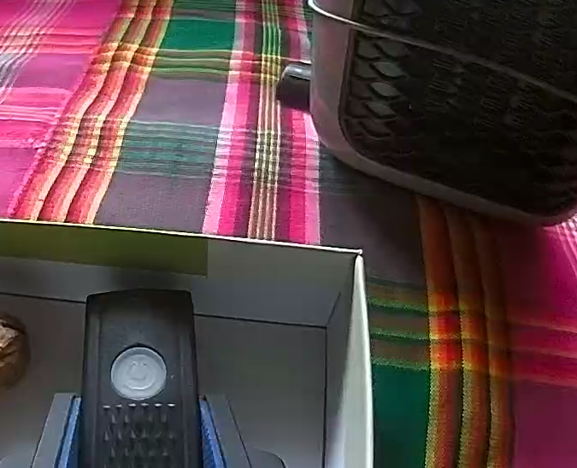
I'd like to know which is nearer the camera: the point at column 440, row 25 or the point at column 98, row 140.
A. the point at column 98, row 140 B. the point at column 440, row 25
B. the point at column 440, row 25
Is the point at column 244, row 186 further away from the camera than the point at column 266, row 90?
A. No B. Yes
A. No
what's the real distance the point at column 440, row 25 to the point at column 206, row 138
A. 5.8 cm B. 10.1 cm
B. 10.1 cm
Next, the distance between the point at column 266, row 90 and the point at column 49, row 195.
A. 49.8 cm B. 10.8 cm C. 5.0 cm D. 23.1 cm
B. 10.8 cm
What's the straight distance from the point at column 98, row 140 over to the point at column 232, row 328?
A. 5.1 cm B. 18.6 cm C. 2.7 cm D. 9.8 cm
D. 9.8 cm
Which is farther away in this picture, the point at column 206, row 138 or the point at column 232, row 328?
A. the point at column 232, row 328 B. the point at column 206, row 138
B. the point at column 206, row 138
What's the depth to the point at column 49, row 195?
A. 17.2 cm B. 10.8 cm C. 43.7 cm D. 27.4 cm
A. 17.2 cm
